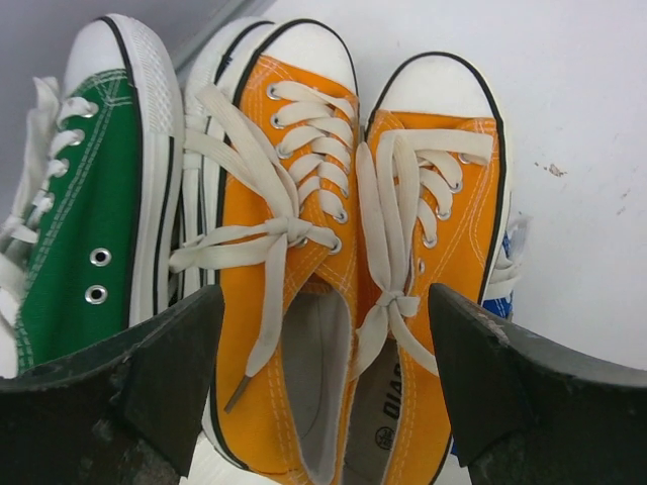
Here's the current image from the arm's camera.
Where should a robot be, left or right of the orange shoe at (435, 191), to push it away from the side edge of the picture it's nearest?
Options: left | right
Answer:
right
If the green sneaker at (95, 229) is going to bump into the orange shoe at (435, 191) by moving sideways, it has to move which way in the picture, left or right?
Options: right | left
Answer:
right
